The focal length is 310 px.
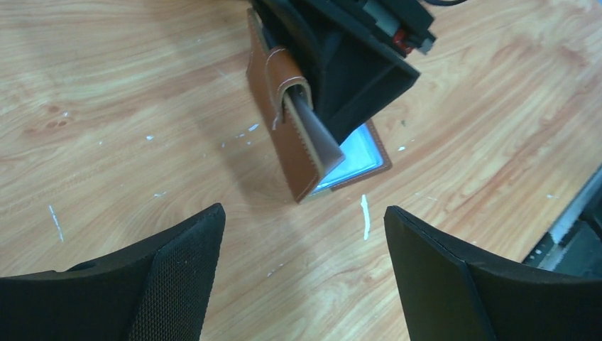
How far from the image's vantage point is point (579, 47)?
0.404 metres

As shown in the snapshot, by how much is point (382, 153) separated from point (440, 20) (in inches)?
7.63

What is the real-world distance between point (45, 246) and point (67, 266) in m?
0.016

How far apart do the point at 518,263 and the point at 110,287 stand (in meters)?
0.099

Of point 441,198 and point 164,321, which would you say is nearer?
point 164,321

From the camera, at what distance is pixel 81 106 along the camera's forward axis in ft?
0.646

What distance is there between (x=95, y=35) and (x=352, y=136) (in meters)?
0.199

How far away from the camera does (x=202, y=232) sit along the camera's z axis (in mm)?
120

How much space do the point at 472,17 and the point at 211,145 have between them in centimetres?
33.8

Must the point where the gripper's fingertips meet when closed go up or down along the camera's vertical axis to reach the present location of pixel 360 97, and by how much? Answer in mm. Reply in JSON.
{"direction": "up", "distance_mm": 63}

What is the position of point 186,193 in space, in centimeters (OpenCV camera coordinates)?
(-7.8, 1.3, 19.9)

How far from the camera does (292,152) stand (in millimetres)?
186

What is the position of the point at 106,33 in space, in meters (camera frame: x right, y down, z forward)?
(-0.143, -0.100, 0.218)

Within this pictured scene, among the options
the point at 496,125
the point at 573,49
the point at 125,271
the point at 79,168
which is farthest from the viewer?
the point at 573,49

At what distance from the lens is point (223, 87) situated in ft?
0.758

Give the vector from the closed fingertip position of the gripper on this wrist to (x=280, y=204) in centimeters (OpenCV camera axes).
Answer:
(-1.8, 0.3, 6.5)

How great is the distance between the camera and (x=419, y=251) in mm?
106

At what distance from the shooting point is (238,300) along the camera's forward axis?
0.187 m

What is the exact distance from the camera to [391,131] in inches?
10.42

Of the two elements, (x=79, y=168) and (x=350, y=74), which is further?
(x=79, y=168)

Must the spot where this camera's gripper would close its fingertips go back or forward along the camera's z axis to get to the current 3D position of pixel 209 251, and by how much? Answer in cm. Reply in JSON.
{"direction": "back", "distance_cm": 1.9}

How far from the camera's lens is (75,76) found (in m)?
0.202

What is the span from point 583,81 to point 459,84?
8.11 inches

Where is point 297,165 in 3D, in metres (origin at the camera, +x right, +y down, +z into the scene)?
(-0.006, -0.005, 0.186)

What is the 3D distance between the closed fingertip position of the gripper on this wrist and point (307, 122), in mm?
46

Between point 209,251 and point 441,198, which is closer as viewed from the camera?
point 209,251

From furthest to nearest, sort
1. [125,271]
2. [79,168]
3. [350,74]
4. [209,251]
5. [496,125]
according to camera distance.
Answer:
1. [496,125]
2. [79,168]
3. [350,74]
4. [209,251]
5. [125,271]
